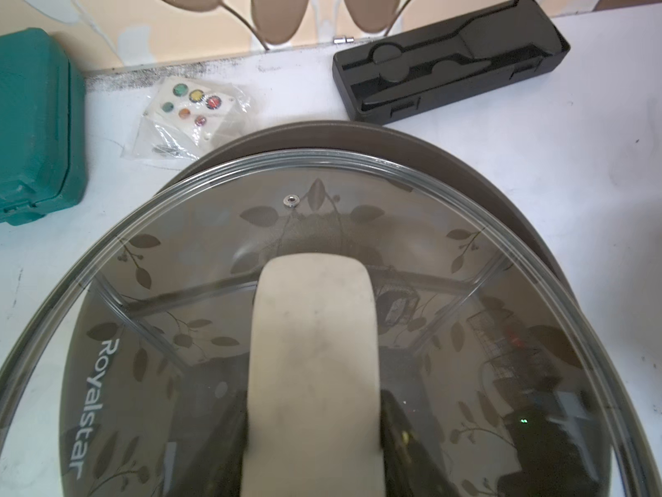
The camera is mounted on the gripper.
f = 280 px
is point (x=183, y=166) nearer to camera compared to point (x=255, y=319)
[a] No
[b] Yes
a
Let me know the depth of point (x=471, y=69).
[a] 31.2cm
[b] 3.3cm
[c] 7.0cm
[d] 14.8cm
a
What's the depth of point (x=634, y=66) in this frame?
[a] 16.8cm
[b] 8.1cm
[c] 72.3cm
[d] 34.9cm
d
At what distance from the camera does point (x=558, y=172) appear?
[a] 30.6cm
[b] 14.8cm
[c] 130.2cm
[d] 63.1cm
a
Give me the depth of point (x=596, y=308).
[a] 26.6cm
[b] 17.6cm
[c] 11.7cm
a
